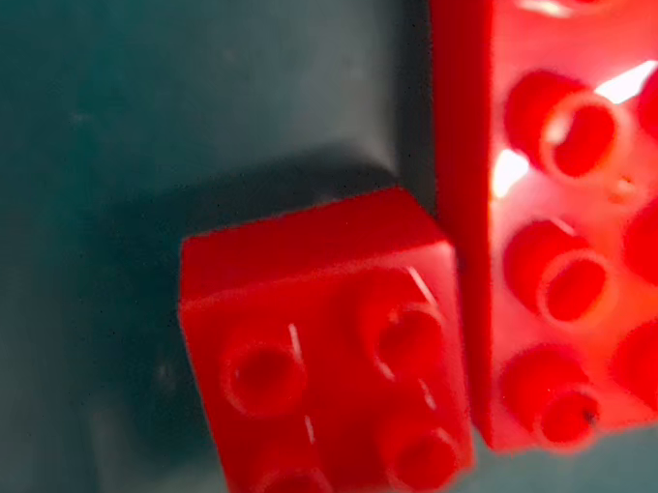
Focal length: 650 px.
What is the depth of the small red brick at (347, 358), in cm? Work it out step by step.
Real span ≈ 3.1 cm
Edge pixels: (201, 395), (459, 330)
Span in pixels = √((459 - 201)² + (395 - 330)²) = 266 px
Depth = focal length · real span / span in pixels = 650 · 3.1 / 266 = 7.6 cm
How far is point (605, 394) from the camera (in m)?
0.085
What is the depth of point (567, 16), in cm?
7.0
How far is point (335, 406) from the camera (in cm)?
7.8
